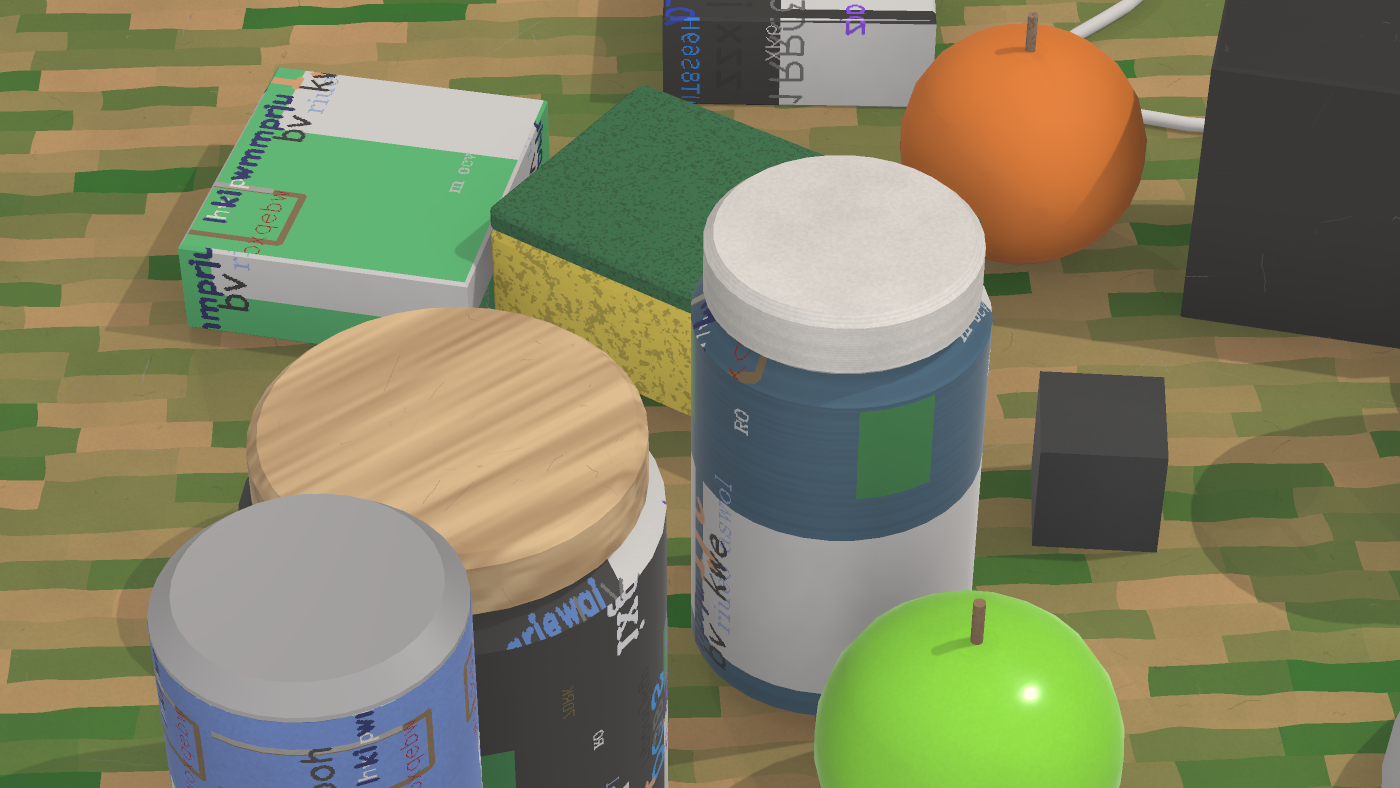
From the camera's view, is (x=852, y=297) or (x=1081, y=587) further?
(x=1081, y=587)

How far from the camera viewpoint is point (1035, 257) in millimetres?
799

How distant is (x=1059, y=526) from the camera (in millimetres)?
732

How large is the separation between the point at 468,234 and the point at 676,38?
104mm

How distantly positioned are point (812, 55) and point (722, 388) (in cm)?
23.3

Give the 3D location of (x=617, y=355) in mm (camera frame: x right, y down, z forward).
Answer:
(-20, -9, 771)

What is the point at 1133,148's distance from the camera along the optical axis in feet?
2.598

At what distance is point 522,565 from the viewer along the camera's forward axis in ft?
1.876

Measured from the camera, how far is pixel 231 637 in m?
0.522

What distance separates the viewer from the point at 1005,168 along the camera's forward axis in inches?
30.70

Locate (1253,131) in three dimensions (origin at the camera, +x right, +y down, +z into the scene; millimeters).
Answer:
(130, -62, 760)

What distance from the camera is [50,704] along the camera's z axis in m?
0.697

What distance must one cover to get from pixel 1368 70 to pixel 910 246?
166 mm

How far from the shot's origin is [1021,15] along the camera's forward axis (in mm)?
903

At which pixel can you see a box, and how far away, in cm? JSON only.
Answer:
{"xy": [356, 205], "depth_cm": 79.2}

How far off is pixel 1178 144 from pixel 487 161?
186mm

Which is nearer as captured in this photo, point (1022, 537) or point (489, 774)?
point (489, 774)

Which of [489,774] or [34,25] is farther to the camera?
[34,25]
